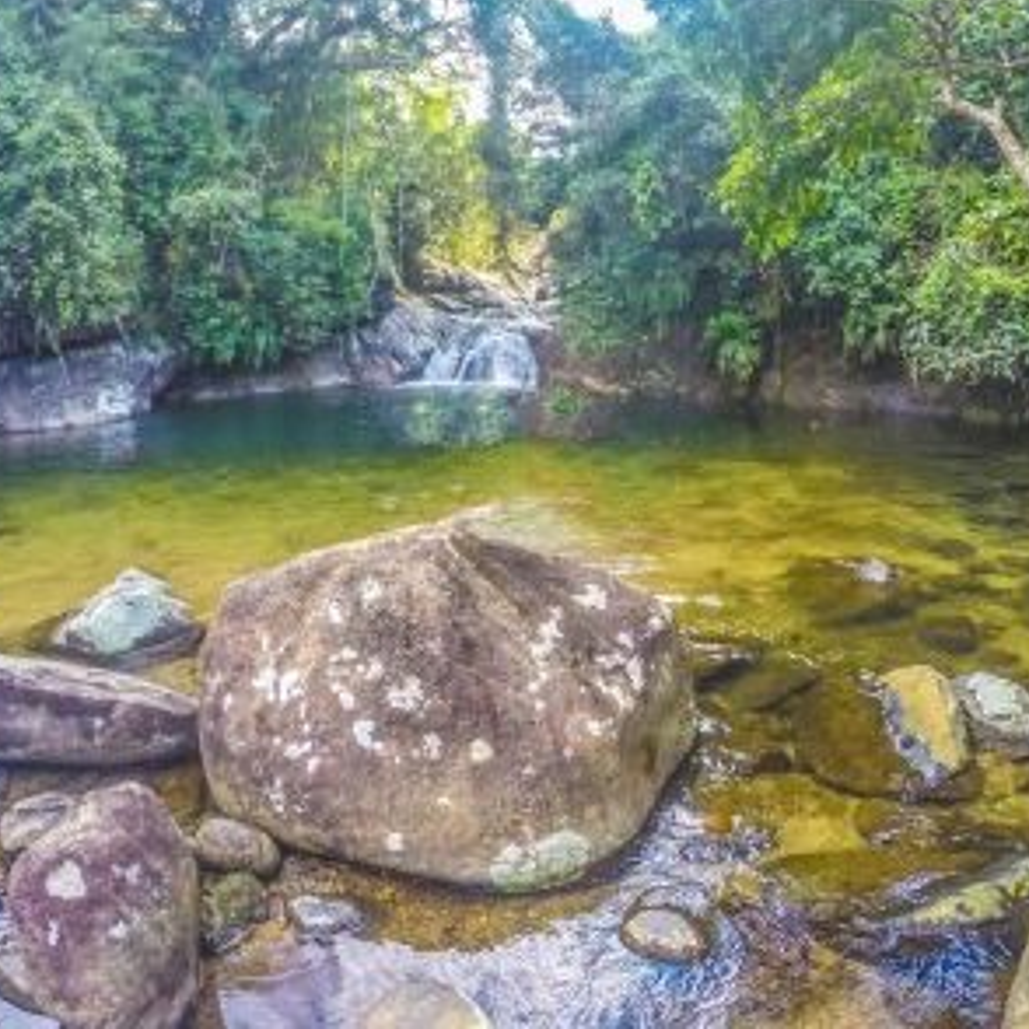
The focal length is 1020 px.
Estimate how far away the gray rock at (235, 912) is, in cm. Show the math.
Edge pixels: (230, 872), (230, 950)
Actual span ≈ 28.2 cm
Span in the image = 950 - 872 = 78 px
Depth = focal length · actual span / span in the image = 1020 · 28.2 / 78 = 368.8 cm
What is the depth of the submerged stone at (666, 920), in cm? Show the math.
Edge pixels: (618, 929), (712, 929)
Actual span ≈ 33.4 cm
Span in the image = 712 - 618 = 94 px
Depth = focal length · actual span / span in the image = 1020 · 33.4 / 94 = 362.4 cm
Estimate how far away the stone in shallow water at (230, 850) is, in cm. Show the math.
Edge pixels: (190, 837), (282, 857)
Actual span ≈ 36.0 cm
Span in the image = √((282 - 190)² + (857 - 837)²) = 94 px
Depth = focal length · actual span / span in the image = 1020 · 36.0 / 94 = 390.6 cm
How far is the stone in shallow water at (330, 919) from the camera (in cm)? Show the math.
Edge pixels: (287, 915), (365, 920)
Actual span ≈ 28.2 cm
Span in the image = √((365 - 287)² + (920 - 915)²) = 78 px
Depth = focal length · actual span / span in the image = 1020 · 28.2 / 78 = 368.8 cm
